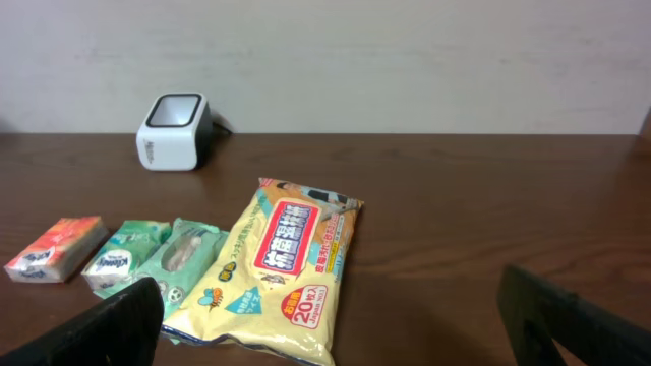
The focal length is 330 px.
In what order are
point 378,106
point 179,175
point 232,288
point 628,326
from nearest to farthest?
point 628,326 < point 232,288 < point 179,175 < point 378,106

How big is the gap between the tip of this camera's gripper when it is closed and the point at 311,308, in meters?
0.17

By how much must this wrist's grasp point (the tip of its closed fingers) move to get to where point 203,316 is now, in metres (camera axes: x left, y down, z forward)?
(0.089, 0.067, 0.153)

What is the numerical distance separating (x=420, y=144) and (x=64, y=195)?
0.54 meters

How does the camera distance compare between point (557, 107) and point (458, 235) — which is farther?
point (557, 107)

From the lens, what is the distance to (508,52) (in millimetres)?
522

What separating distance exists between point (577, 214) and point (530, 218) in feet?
0.20

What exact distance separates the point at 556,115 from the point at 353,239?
466mm

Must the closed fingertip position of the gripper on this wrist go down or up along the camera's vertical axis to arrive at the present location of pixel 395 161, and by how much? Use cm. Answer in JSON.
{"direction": "up", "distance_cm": 6.7}

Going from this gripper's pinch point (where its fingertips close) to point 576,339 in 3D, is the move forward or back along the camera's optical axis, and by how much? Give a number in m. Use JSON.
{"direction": "back", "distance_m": 0.029}

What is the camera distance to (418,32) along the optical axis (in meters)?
0.51

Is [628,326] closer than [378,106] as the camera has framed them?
Yes

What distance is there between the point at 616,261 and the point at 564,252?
46 mm

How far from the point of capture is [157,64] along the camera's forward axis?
1.822 feet

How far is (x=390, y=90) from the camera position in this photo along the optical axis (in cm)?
56.2

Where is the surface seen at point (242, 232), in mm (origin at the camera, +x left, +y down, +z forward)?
(76, 48, 313)

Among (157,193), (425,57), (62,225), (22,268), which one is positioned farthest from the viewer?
(425,57)

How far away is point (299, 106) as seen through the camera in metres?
0.58

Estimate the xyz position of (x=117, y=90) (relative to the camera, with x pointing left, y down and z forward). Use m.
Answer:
(0.365, -0.161, 0.582)

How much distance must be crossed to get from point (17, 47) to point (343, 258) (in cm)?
66.0

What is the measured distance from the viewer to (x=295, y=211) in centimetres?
33.4

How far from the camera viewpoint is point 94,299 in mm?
297

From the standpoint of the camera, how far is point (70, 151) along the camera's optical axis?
1.841 feet

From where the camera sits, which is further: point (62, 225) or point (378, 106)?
point (378, 106)

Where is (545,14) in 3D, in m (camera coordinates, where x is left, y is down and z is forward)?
(-0.337, -0.252, 0.493)

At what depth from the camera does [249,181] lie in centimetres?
46.9

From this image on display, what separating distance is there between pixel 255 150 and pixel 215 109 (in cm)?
12.2
